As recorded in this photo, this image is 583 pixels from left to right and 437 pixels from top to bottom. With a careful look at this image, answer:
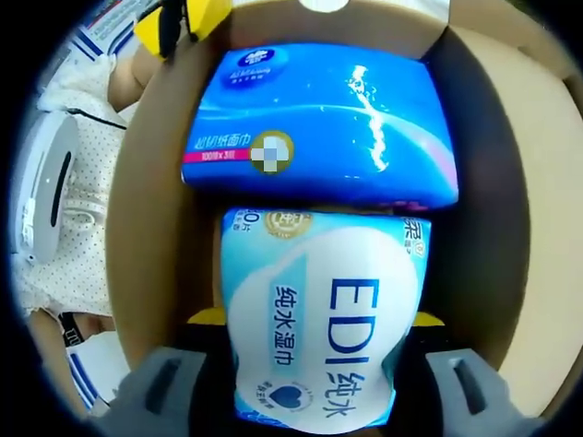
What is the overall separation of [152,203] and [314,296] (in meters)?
0.080

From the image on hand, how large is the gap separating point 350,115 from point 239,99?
0.167ft

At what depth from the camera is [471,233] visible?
60 mm

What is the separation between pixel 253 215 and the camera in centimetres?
7.0

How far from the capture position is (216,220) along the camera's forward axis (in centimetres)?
13.4

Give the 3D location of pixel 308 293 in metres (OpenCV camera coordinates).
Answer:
(0.005, 0.025, 0.061)

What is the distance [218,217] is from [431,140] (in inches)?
5.43

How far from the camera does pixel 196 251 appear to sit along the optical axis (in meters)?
0.113

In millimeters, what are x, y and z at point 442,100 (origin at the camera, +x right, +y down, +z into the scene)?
(80, -65, 67)

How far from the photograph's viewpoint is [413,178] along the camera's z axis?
65mm

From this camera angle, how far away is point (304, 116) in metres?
0.071

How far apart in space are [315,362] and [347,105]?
102mm

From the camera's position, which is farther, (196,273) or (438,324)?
(196,273)

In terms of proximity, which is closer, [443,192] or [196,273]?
[443,192]

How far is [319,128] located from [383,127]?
0.086 ft

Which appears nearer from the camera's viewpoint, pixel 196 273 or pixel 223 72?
pixel 223 72

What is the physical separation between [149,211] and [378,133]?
10.3 centimetres

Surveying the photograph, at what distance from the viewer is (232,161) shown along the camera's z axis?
0.076 meters

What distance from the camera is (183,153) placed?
9.0 cm

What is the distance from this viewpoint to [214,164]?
0.077 metres

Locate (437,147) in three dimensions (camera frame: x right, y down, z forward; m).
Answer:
(0.063, -0.032, 0.063)
